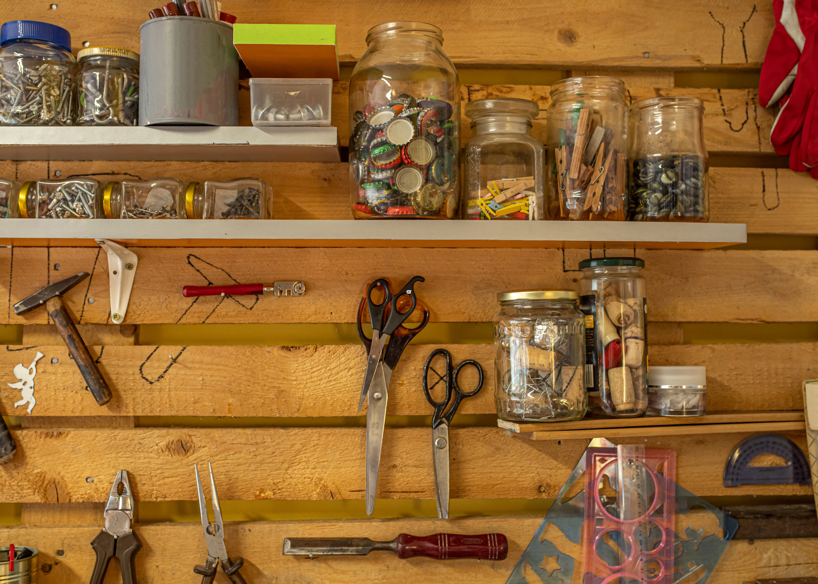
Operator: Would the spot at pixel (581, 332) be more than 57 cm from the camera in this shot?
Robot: Yep.
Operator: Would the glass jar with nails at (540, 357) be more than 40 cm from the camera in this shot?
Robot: Yep.
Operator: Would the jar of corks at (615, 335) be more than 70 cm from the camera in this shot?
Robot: Yep.
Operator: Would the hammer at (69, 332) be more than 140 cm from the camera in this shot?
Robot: Nope.
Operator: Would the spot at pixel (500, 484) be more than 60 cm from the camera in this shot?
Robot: Yep.
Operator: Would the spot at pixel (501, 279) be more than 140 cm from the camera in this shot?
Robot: Nope.
